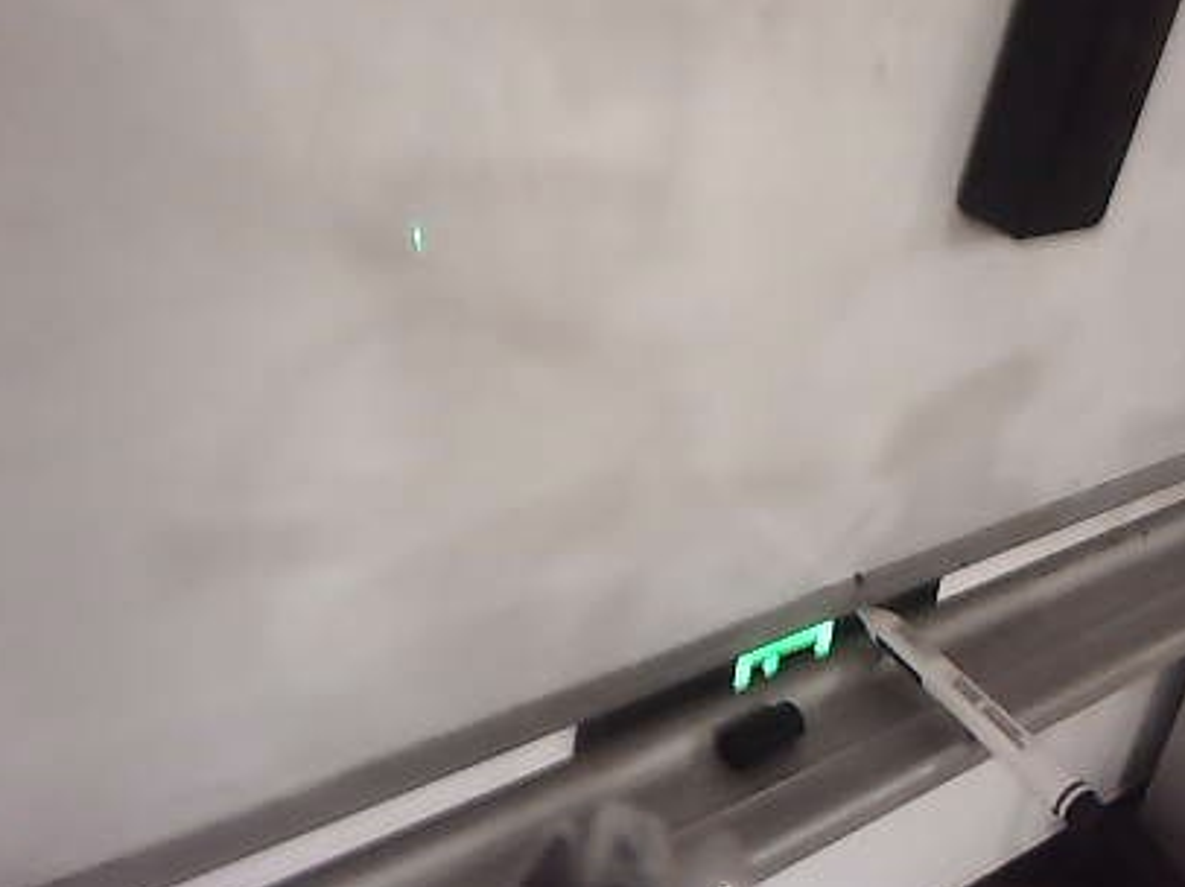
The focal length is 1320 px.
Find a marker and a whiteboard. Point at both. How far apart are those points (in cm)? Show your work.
Marker: pixel (970, 707), depth ≈ 49.9 cm
Whiteboard: pixel (369, 264), depth ≈ 31.5 cm
Offset in the image plane ≈ 23.7 cm
Depth offset = 49.9 - 31.5 = 18.4 cm
Total distance = √(offset in the image plane² + depth offset²) = √(23.7² + 18.4²) = 30.0 cm
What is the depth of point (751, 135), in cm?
37.0
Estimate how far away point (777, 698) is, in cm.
50.7
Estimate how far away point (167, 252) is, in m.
0.283
